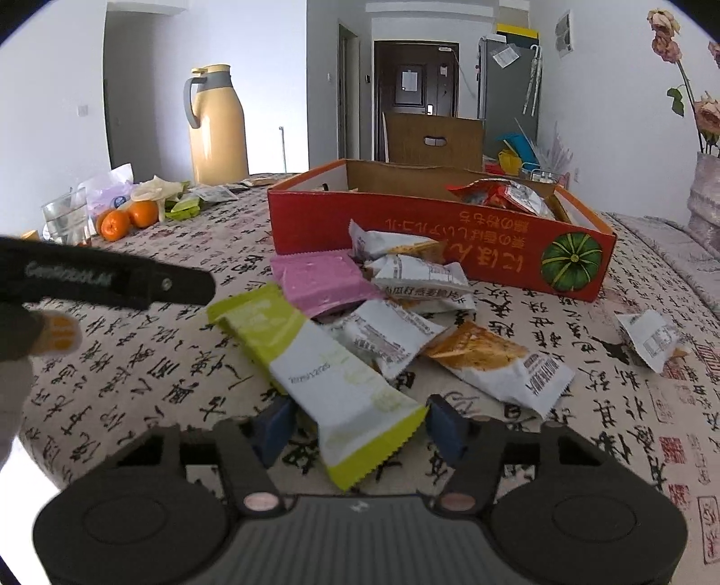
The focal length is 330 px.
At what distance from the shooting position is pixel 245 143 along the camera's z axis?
2.242 ft

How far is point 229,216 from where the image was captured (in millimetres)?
464

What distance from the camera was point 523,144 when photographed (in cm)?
212.5

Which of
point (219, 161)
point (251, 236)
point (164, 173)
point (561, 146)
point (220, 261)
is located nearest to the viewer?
point (220, 261)

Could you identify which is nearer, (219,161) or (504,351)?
(504,351)

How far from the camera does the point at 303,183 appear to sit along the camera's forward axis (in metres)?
0.355

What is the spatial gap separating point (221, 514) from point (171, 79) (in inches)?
152.99

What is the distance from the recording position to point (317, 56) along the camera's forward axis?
225.7 centimetres

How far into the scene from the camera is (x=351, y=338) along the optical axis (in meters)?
0.189

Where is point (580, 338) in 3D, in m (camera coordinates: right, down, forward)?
(0.167, 0.010, 0.217)

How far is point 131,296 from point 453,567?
0.423 ft

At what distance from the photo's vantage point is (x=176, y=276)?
0.119 metres

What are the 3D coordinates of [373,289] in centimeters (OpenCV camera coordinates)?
(0.8, -2.5, 22.7)

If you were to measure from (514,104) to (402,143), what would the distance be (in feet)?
6.790

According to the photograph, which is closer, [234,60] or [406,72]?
[234,60]

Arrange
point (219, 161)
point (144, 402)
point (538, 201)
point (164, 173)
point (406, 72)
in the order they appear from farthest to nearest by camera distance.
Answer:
point (406, 72) → point (164, 173) → point (219, 161) → point (538, 201) → point (144, 402)

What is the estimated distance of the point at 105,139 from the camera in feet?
5.745

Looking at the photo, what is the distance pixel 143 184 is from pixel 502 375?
0.636 meters

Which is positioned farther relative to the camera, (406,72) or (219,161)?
(406,72)

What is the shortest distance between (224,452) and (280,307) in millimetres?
123

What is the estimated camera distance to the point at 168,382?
7.16 inches

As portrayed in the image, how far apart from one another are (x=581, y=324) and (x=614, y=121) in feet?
4.992

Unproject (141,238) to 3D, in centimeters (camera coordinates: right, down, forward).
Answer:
(-33.6, -13.3, 41.8)
